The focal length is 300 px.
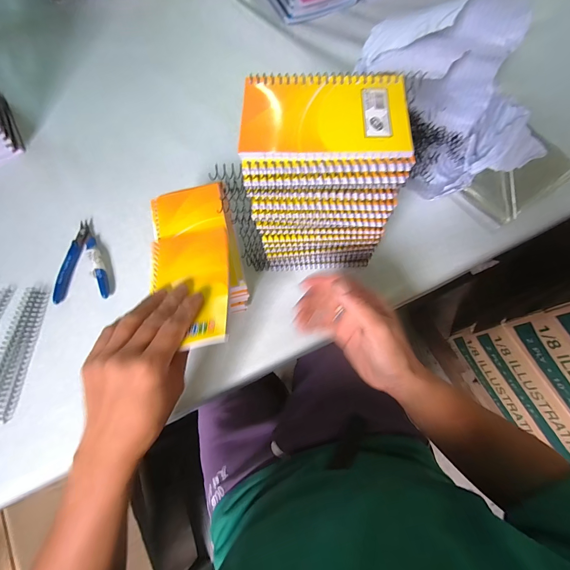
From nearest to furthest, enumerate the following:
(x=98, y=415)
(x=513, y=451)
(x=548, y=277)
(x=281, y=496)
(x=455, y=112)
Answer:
(x=98, y=415) → (x=513, y=451) → (x=281, y=496) → (x=455, y=112) → (x=548, y=277)

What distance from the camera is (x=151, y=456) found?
968mm

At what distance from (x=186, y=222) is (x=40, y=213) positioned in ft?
0.880

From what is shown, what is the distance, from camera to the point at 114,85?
1.769 feet

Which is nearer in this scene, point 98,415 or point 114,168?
point 98,415

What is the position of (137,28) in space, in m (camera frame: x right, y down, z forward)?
(-0.294, -0.511, 0.592)

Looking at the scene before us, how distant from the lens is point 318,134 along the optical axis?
229 mm

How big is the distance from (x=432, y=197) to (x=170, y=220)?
34.3 cm

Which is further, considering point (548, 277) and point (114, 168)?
point (548, 277)

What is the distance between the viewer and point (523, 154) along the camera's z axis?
36.9 cm

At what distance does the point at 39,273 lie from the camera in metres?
0.408

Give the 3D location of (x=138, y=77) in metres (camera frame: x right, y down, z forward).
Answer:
(-0.269, -0.380, 0.545)

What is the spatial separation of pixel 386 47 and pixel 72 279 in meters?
0.493

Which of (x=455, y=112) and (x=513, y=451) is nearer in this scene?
(x=513, y=451)

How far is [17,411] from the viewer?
1.166 feet

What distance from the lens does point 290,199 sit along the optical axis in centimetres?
26.5

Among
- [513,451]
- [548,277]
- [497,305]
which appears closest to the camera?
[513,451]

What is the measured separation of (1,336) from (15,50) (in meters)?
0.572

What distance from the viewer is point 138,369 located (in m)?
0.221

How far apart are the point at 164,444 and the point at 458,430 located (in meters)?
1.004

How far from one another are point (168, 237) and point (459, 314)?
1.061m

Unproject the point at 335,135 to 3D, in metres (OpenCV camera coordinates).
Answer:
(0.039, -0.115, 0.229)

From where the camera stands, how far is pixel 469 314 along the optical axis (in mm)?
1039
